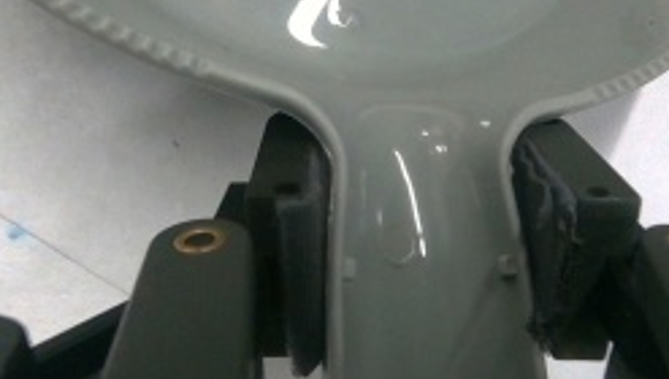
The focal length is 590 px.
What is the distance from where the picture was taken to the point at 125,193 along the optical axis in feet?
0.385

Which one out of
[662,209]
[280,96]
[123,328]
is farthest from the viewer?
[662,209]

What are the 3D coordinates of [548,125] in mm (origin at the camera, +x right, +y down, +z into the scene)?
(36, -11, 97)

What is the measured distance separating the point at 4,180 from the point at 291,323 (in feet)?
0.220

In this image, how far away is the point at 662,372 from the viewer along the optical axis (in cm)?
6.7

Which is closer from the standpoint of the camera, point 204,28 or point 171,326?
point 171,326

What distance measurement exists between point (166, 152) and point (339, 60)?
0.129 feet

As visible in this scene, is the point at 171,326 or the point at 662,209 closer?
the point at 171,326

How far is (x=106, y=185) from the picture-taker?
117 mm

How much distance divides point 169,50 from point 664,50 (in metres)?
0.083

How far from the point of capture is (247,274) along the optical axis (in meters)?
0.072

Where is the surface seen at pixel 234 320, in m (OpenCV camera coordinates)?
(-0.011, 0.014, 0.064)

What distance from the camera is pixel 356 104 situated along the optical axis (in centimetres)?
10.2

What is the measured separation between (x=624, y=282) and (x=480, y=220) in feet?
0.074

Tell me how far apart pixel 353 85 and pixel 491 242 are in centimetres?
4.2

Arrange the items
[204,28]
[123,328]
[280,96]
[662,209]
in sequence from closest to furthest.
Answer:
1. [123,328]
2. [280,96]
3. [204,28]
4. [662,209]

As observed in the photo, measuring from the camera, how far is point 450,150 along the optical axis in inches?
3.75

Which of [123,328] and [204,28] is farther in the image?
[204,28]

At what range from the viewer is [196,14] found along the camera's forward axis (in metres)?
0.114

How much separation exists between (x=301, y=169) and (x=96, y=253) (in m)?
0.051

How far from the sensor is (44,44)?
0.394 feet

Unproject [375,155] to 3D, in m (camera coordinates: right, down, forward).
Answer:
(0.007, -0.005, 0.095)

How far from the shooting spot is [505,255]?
0.087 m
